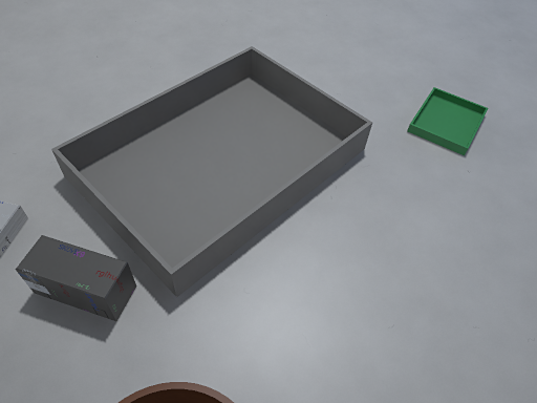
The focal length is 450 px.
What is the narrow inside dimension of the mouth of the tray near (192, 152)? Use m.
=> 0.156
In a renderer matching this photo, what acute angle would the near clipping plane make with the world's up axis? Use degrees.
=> 52
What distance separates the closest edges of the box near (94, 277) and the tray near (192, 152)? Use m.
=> 0.016
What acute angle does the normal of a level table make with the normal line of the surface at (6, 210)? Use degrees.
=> 1
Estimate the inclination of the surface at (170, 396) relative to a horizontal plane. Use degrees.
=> 88
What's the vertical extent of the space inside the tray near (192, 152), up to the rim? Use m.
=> 0.032
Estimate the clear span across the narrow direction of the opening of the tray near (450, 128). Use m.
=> 0.057
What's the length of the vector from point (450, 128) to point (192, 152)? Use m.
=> 0.268
